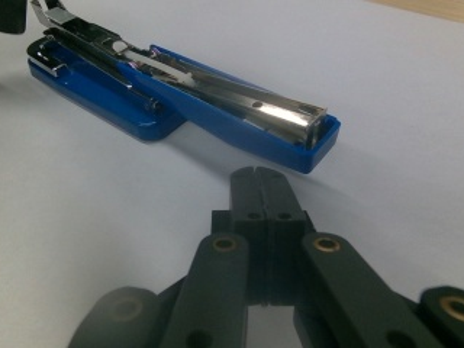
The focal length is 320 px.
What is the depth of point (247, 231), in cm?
7.5
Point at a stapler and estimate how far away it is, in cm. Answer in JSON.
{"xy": [147, 89], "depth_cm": 16.0}
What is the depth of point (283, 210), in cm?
7.8
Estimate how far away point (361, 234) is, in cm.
12.8
